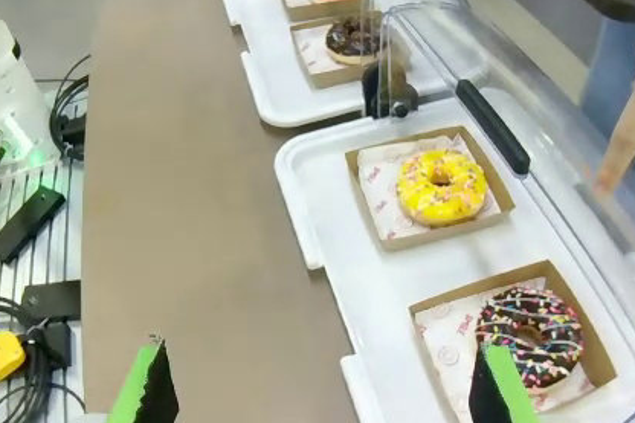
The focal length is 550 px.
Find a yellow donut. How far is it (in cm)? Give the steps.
Location: (440, 184)
Edges: (397, 193), (486, 182)
Size in pixels = sqrt((486 - 397)^2 + (193 - 182)^2) = 90 px
Physical size: about 9.3 cm
Depth = focal length * physical size / size in pixels = 550 * 9.3 / 90 = 56.8 cm
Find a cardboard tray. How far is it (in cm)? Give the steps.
Location: (495, 182)
Edges: (358, 205), (494, 169)
Size in pixels = sqrt((494 - 358)^2 + (205 - 169)^2) = 141 px
Physical size: about 15.0 cm
Depth = focal length * physical size / size in pixels = 550 * 15.0 / 141 = 58.5 cm
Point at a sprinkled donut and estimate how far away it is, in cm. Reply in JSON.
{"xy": [528, 321], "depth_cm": 43.2}
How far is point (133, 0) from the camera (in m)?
1.011
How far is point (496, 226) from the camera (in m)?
0.539
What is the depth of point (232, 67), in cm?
79.3
